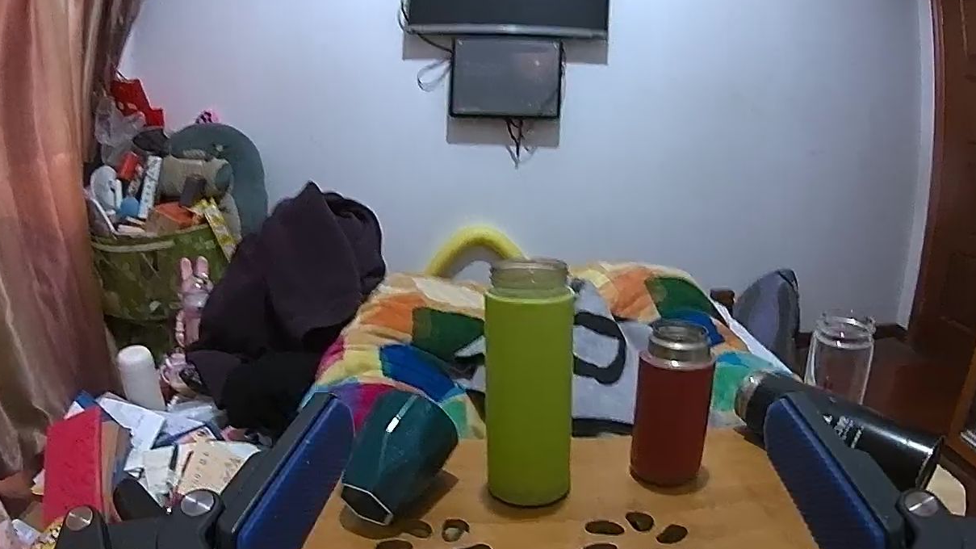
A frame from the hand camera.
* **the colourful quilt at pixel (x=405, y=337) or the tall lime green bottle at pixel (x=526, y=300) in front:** tall lime green bottle
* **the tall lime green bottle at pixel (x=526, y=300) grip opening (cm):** 6.0
